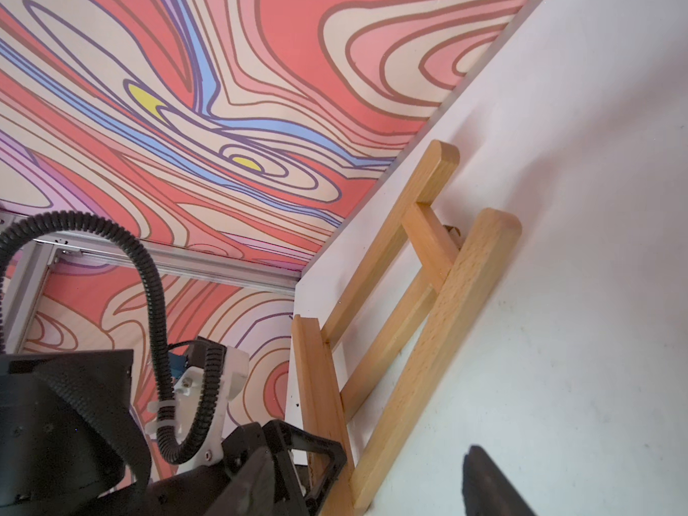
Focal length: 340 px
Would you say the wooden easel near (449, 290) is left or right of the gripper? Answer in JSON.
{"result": "right"}
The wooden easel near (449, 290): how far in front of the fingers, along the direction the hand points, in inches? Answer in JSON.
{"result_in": 4.3}
